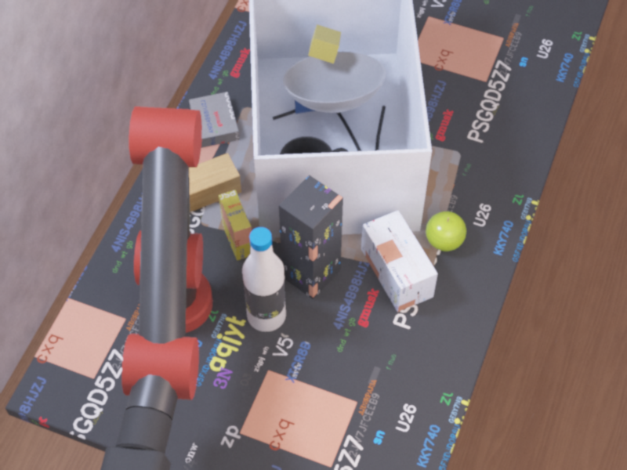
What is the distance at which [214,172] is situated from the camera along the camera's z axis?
1.888m

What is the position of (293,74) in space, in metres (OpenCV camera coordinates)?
(-0.033, -0.266, 1.918)

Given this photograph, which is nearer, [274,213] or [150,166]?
[150,166]

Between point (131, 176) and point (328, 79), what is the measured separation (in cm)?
88.9

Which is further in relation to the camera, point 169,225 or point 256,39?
point 256,39

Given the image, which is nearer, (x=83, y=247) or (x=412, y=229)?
(x=412, y=229)

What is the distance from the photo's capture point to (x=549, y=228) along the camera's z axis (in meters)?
2.624

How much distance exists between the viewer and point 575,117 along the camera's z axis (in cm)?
278.9

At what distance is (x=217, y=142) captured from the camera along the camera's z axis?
1973 mm

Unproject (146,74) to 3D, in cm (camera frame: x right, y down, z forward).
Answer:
(-37.7, -36.2, 262.3)

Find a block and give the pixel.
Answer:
(324, 44)

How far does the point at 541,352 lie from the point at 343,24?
87.6 centimetres

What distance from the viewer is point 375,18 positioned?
2001 millimetres

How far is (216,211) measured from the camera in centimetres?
190.8

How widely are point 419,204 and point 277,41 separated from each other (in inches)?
16.97

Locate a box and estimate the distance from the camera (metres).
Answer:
[311,236], 1.662 metres

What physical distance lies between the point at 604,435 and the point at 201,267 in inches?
41.58

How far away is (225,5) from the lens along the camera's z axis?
2.981 m

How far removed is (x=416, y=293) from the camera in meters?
1.784
